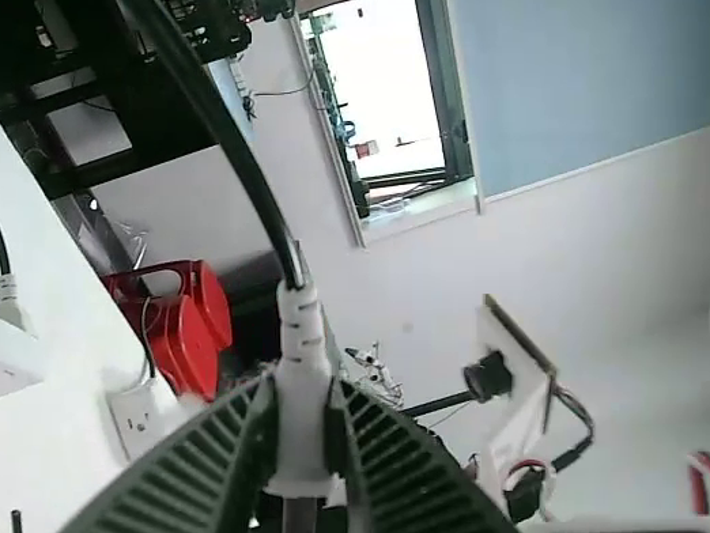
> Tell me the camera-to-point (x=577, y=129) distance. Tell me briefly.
The range from the camera to point (x=577, y=129) is 2.20 metres.
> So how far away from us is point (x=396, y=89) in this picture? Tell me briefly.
From where the picture was taken, point (x=396, y=89) is about 2.14 metres away.
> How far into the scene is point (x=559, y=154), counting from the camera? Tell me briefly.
Point (x=559, y=154) has a depth from the camera of 2.23 metres.
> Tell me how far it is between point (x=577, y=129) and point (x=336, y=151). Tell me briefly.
The direct distance between point (x=577, y=129) and point (x=336, y=151) works out to 0.85 metres.
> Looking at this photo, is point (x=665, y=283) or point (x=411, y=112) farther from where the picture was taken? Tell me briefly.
Of point (x=665, y=283) and point (x=411, y=112), the one with the larger depth is point (x=665, y=283).
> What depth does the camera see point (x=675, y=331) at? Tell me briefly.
The distance from the camera to point (x=675, y=331) is 2.79 metres.
